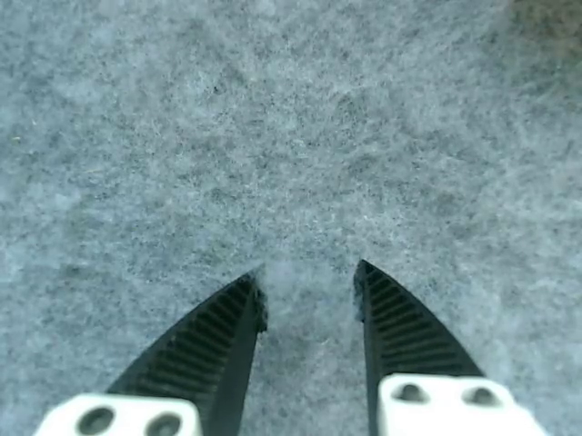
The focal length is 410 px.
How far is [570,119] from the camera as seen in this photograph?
12.9 cm

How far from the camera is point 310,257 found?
13.1 centimetres

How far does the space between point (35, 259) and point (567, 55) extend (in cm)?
18.4

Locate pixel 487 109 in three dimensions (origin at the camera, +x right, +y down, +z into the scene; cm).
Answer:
(6.2, -3.4, 13.0)

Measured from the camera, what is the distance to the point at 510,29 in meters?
0.131

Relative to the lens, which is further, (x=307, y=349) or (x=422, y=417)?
(x=307, y=349)

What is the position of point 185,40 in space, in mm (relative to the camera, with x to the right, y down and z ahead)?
(-35, -58, 136)

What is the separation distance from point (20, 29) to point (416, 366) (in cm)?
16.0

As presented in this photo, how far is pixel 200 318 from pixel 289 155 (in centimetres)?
5.9

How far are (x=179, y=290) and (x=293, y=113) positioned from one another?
0.224 feet

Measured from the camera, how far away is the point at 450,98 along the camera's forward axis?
0.131m

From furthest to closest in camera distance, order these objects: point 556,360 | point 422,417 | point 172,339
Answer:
point 556,360
point 172,339
point 422,417

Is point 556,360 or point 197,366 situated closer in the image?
point 197,366

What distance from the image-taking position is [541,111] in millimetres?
129

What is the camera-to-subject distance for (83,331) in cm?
13.5

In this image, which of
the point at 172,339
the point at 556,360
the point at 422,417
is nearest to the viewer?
the point at 422,417

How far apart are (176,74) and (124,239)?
5.7 centimetres

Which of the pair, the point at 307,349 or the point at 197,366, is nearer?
the point at 197,366

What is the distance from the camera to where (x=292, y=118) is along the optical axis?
133 mm

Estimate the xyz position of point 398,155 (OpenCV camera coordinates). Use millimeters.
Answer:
(35, -20, 131)

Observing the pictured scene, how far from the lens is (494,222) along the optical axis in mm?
128

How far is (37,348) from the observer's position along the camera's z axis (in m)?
0.135
